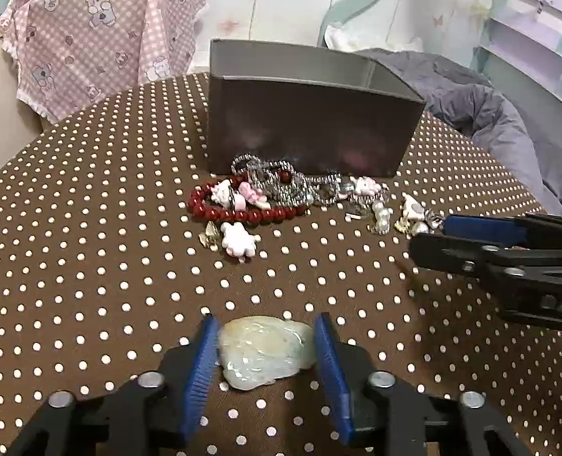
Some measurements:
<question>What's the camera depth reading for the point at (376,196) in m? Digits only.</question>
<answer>0.21</answer>
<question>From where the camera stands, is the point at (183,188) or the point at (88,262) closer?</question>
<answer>point at (88,262)</answer>
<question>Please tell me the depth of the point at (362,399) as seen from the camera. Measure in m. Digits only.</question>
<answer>0.07</answer>
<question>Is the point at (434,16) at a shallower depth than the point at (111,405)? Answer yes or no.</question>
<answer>no</answer>
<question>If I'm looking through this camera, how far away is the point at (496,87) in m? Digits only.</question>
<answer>1.56</answer>
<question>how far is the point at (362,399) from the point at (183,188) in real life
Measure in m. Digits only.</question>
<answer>0.15</answer>
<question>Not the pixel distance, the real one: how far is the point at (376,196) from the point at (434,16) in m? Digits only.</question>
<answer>1.96</answer>
